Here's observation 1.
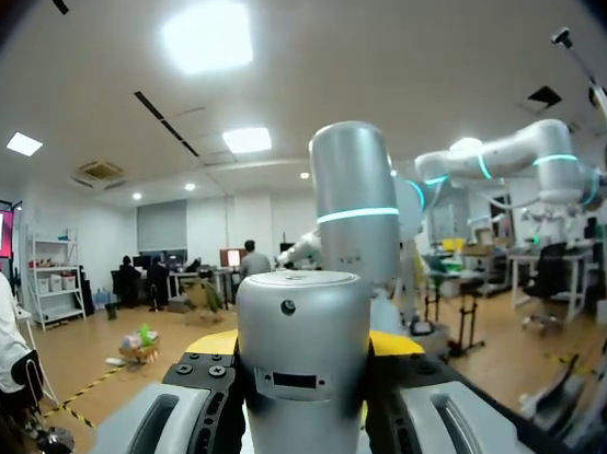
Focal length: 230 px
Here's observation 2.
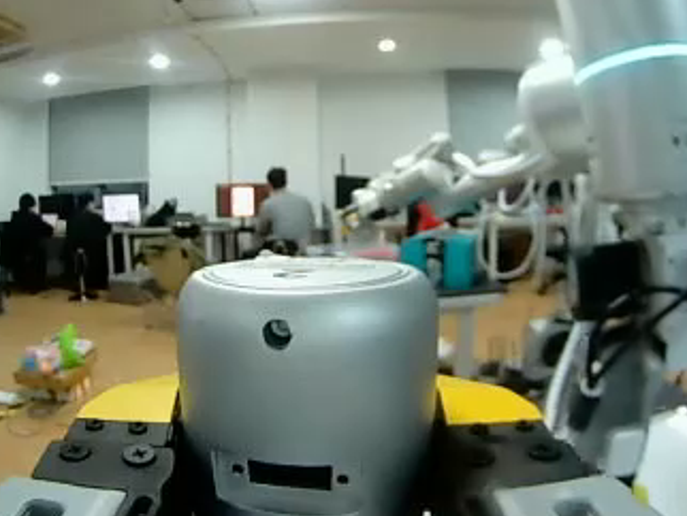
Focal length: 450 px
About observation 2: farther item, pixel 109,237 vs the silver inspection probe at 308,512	Pixel 109,237
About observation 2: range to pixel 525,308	144.7 inches
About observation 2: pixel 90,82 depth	165.6 inches
